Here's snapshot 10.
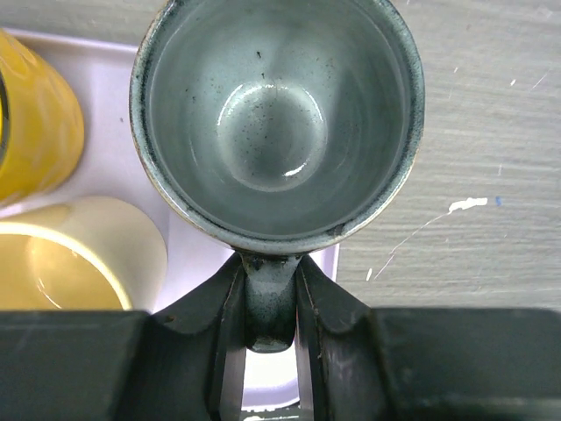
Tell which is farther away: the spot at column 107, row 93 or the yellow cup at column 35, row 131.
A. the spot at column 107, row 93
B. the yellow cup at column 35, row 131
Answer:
A.
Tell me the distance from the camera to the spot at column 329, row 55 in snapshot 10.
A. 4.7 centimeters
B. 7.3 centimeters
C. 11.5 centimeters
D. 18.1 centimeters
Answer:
C.
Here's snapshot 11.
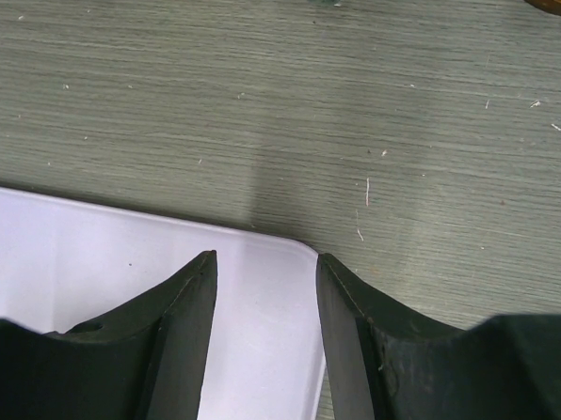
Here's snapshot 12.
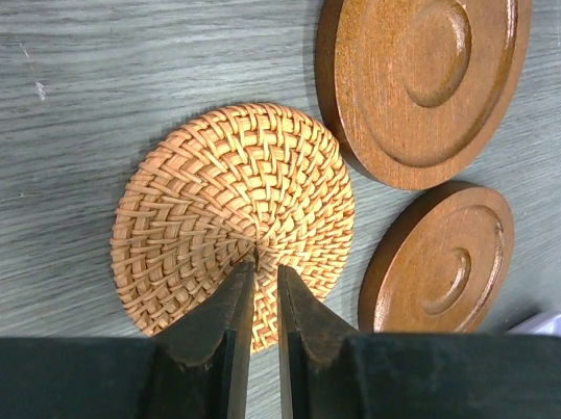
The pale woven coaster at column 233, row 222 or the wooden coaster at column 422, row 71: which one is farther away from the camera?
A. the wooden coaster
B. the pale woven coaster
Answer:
A.
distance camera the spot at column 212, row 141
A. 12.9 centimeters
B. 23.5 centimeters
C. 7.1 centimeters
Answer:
A.
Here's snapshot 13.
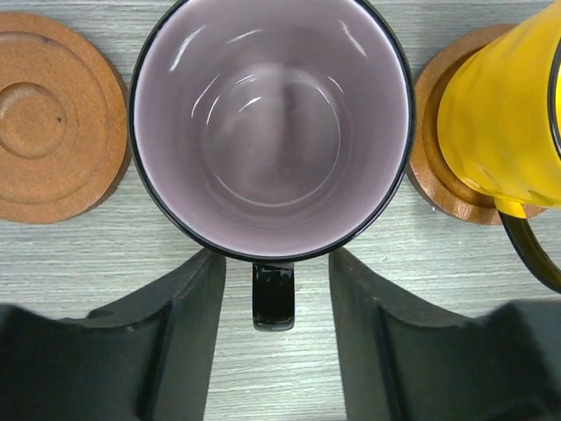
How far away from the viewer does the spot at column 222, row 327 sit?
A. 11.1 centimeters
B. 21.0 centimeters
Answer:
B.
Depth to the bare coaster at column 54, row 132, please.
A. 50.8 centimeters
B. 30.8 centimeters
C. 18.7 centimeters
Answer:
C.
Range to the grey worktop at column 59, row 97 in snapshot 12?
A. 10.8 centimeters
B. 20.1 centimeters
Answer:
A.
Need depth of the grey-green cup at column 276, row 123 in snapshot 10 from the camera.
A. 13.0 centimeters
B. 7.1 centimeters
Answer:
A.
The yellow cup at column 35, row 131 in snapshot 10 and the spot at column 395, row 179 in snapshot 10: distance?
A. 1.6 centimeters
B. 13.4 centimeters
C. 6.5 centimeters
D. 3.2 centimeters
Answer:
B.
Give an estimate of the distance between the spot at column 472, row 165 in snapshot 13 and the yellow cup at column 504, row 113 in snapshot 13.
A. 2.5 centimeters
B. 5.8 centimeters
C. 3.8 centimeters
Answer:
C.
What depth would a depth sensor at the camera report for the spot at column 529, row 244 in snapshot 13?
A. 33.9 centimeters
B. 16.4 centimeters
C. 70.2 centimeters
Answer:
B.
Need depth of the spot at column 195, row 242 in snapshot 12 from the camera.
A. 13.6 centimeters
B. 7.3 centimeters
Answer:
A.
